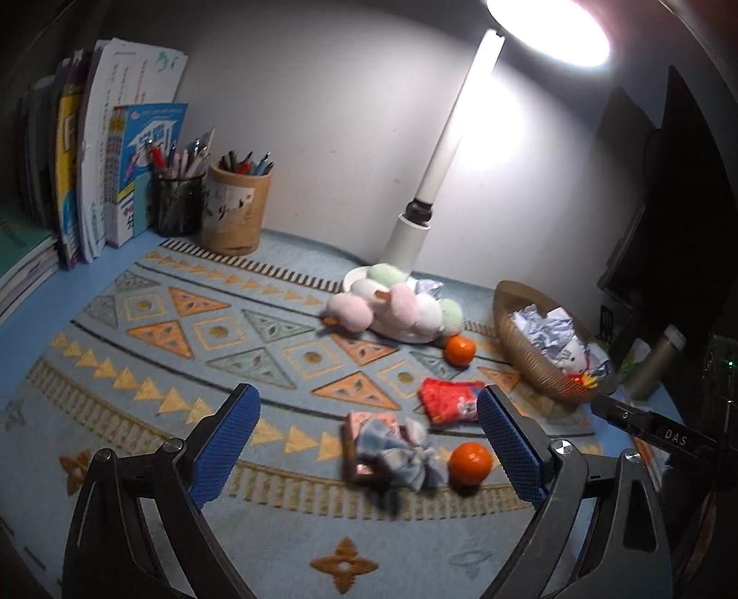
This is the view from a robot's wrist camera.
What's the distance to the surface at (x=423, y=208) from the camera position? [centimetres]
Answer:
approx. 35.9 centimetres
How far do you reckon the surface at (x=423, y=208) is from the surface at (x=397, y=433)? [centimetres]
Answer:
approx. 28.2 centimetres
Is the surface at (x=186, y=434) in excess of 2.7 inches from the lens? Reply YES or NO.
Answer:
YES
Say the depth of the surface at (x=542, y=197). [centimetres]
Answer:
approx. 40.0 centimetres
